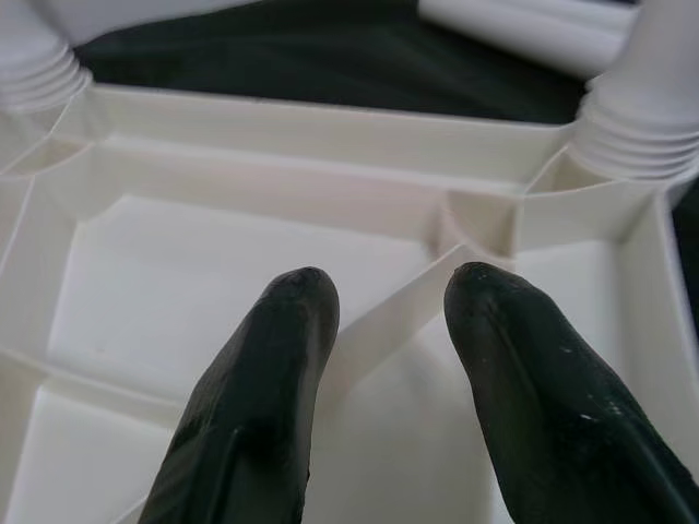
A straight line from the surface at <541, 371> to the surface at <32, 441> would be sixteen centimetres long.
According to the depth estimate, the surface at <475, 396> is eight centimetres from the camera.
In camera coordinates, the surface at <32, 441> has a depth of fourteen centimetres.
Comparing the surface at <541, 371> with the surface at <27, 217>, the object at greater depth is the surface at <27, 217>.
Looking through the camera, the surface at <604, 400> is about six centimetres away.
